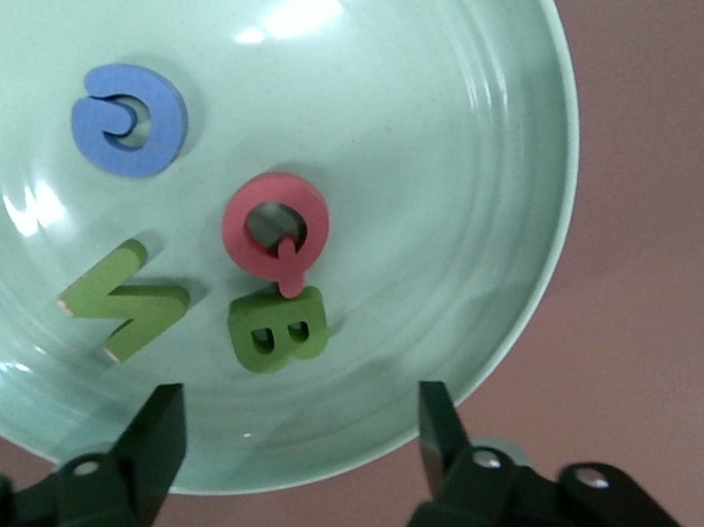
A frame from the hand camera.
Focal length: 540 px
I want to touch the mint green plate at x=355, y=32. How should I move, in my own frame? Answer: 1.6 centimeters right, 11.1 centimeters up, 0.3 centimeters forward
